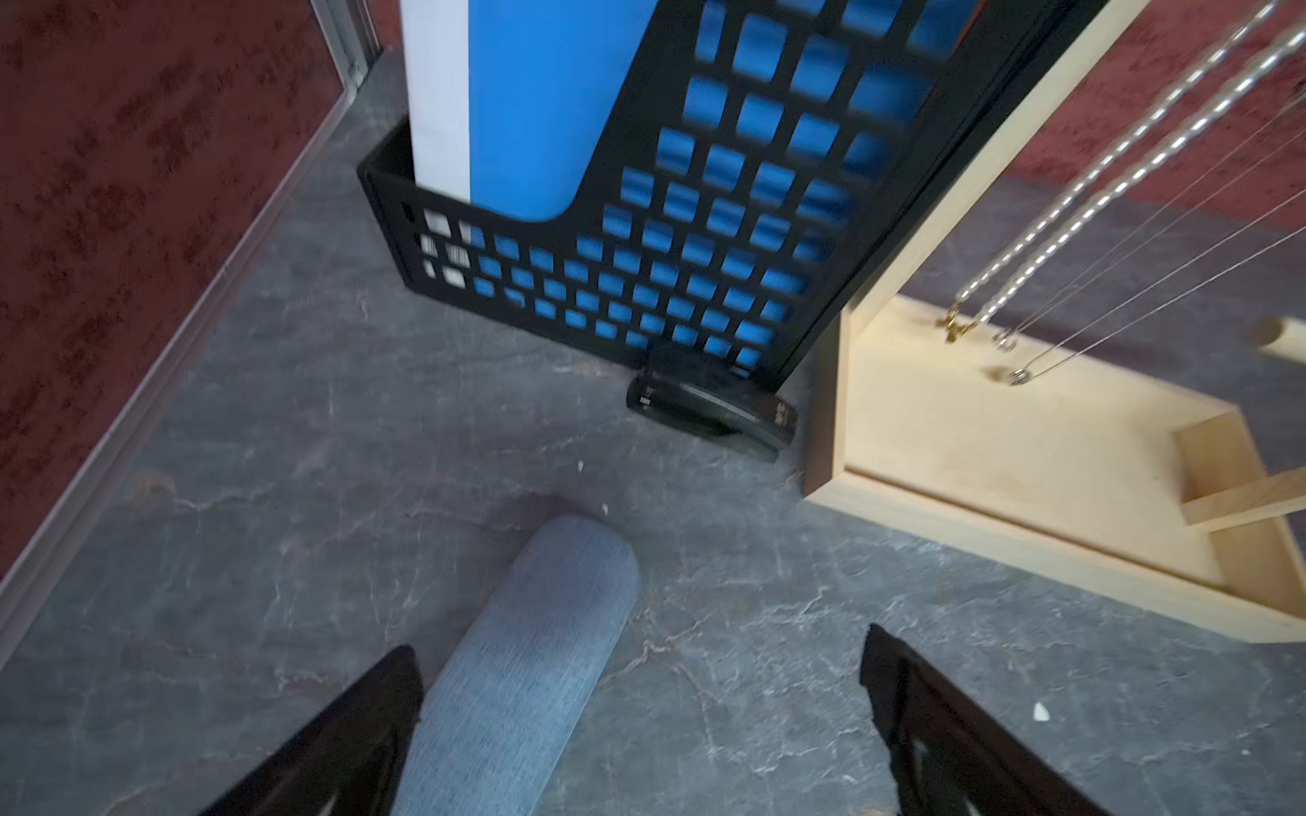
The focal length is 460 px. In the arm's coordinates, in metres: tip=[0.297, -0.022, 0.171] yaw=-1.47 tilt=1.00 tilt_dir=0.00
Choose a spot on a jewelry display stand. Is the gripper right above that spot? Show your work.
Jewelry display stand: pixel (1049, 477)
Where the gripper would land: (603, 676)
Error right in the image ~ 0.312 m
Error up in the image ~ 0.115 m
Image right, in the arm's axes = (cos(yaw), sin(yaw)) = (cos(-1.47), sin(-1.47)) = (0.101, -0.995)
Image up, in the arm's axes = (-sin(yaw), cos(yaw)) = (0.995, 0.101)
Move = error right * image right + error up * image up = 0.312 * (0.101, -0.995) + 0.115 * (0.995, 0.101) = (0.146, -0.299) m
Goal = tip + move = (0.297, -0.022) + (0.146, -0.299) = (0.443, -0.321) m
Distance to move = sqrt(0.146**2 + (-0.299)**2) = 0.333 m
Lined up (within 0.02 m)? 0.333 >= 0.02, so no
